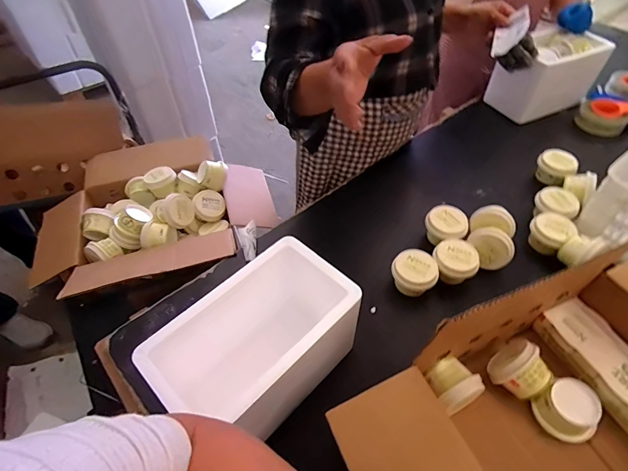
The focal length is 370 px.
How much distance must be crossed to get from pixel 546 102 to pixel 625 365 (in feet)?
2.67

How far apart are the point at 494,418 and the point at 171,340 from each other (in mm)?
505

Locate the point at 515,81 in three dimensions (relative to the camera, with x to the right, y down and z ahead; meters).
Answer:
(0.564, -0.431, 1.029)

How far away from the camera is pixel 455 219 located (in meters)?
0.77

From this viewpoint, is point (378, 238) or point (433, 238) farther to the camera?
point (378, 238)

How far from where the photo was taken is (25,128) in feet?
3.34

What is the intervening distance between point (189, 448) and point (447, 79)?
1.31m

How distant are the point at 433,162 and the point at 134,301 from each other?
92.7 centimetres

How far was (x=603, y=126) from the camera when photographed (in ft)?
3.47

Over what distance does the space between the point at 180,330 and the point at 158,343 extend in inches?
1.29

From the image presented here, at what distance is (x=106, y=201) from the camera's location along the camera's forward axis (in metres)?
1.03

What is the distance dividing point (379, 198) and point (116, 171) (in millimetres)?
860

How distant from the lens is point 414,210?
117.2 cm

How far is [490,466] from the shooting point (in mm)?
536

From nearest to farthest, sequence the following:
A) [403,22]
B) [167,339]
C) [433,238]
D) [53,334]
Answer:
[167,339]
[403,22]
[433,238]
[53,334]

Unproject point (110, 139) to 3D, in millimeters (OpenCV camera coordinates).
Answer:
(-614, -290, 1107)

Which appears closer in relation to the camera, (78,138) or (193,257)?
(193,257)

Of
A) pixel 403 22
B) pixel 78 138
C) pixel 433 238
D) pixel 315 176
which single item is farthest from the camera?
pixel 78 138

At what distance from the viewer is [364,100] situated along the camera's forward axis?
812mm

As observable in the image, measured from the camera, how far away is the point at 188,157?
1272mm

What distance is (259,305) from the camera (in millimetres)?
598

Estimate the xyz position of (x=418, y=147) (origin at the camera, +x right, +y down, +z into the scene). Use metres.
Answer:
(0.315, -0.264, 1.104)
